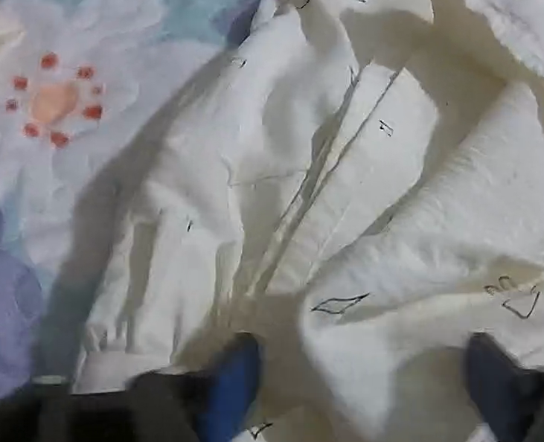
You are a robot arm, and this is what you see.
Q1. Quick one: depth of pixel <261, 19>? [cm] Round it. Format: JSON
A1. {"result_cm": 28}

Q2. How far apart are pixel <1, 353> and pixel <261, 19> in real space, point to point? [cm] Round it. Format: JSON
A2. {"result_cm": 20}

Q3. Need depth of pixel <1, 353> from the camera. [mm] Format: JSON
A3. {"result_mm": 174}

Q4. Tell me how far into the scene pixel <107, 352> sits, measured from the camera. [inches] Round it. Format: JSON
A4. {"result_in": 6}

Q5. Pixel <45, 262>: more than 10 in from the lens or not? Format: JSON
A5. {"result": false}

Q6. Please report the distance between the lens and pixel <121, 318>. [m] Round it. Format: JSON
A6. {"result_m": 0.17}

